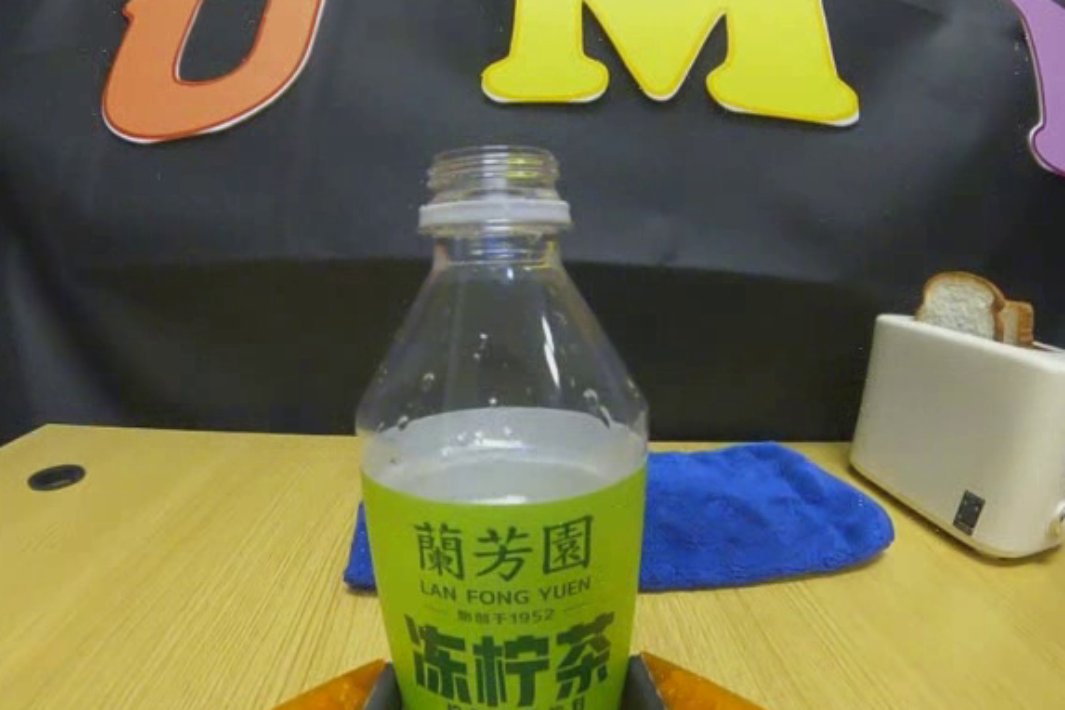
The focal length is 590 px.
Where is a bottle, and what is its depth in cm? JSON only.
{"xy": [502, 411], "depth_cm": 9.4}
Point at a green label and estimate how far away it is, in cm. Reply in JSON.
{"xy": [502, 578], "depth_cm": 9.4}
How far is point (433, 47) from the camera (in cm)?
40.2
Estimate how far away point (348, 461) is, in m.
0.460
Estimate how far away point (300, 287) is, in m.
0.469
